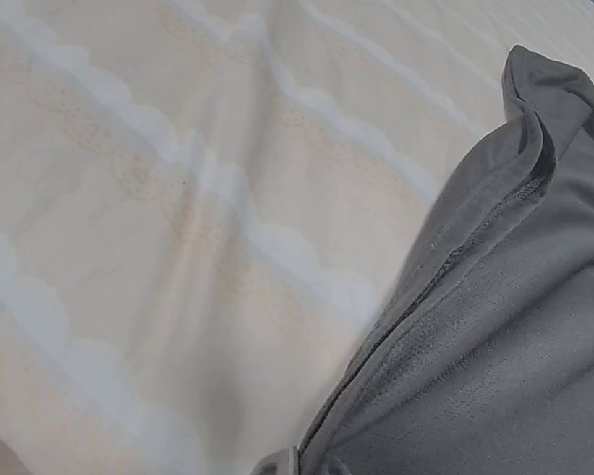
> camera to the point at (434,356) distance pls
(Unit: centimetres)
12.1 cm.
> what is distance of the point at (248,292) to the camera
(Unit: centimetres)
12.2 cm.
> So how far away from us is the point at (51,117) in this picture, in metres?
0.127 m.
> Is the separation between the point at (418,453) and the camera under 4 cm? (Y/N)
N.
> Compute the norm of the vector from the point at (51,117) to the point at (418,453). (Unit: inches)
7.2 in.
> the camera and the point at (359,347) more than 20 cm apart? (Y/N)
N.
